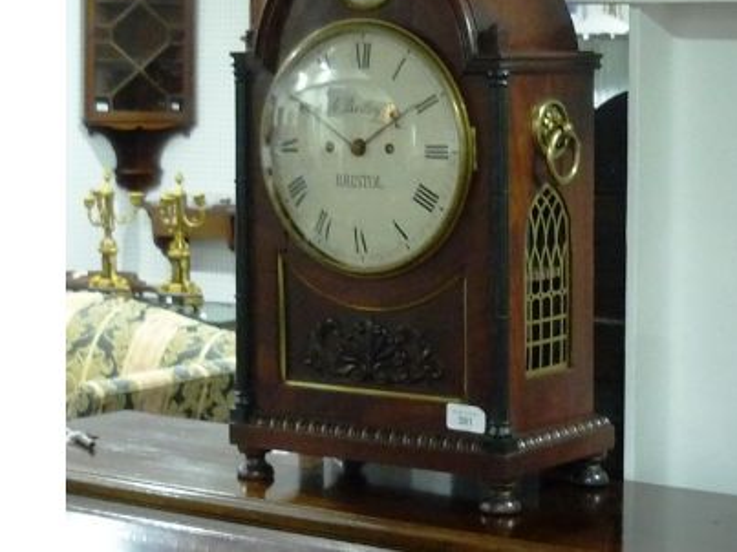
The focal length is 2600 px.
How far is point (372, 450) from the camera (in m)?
2.117
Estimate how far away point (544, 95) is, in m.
2.084
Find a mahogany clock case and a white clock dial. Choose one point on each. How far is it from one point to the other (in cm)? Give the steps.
Mahogany clock case: at (483, 244), depth ≈ 205.9 cm
White clock dial: at (366, 147), depth ≈ 210.7 cm
Gap across the image ≈ 12.2 cm
Depth gap = 210.7 - 205.9 = 4.8 cm
Distance = sqrt(gap across the image^2 + depth gap^2) = sqrt(12.2^2 + 4.8^2) = 13.1 cm
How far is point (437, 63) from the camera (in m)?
2.061
